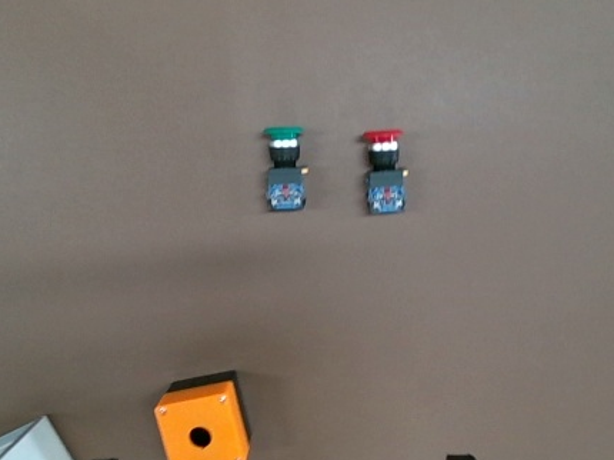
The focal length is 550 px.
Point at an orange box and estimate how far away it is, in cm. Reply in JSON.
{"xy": [200, 419], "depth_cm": 53.2}
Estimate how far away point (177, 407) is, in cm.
53.1
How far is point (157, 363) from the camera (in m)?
0.588
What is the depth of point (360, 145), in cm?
54.6
